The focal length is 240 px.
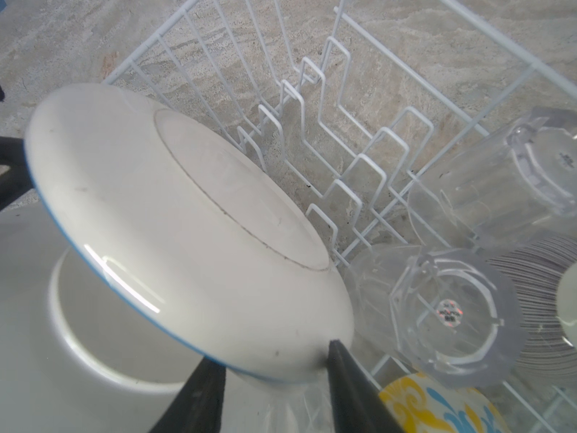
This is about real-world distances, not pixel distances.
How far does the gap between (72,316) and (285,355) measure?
4.22 inches

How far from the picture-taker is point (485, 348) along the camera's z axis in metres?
0.13

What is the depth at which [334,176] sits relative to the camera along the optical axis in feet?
0.87

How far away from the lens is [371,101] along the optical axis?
0.28 m

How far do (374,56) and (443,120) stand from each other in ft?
0.34

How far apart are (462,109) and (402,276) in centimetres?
23.1

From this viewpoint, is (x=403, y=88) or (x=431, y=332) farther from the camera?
(x=403, y=88)

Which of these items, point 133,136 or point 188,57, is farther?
point 188,57

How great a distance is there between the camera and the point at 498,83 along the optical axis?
0.28 meters

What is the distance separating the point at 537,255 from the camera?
0.19 m

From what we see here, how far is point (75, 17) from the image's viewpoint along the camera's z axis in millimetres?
319

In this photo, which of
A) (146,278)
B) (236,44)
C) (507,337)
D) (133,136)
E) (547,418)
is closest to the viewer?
(146,278)

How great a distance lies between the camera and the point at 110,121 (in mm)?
91

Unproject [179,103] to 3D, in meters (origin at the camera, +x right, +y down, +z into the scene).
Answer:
(-0.133, -0.128, 0.289)

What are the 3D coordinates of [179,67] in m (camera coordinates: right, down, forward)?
(-0.135, -0.173, 0.295)

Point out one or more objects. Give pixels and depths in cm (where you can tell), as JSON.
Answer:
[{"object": "blue-rimmed white plate", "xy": [180, 224], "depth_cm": 7.7}, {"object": "yellow-blue bowl", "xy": [443, 406], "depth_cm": 18.4}, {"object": "purple-striped bowl", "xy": [537, 338]}]

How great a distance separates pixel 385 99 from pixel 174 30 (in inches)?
10.86

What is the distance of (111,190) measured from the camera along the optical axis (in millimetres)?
70
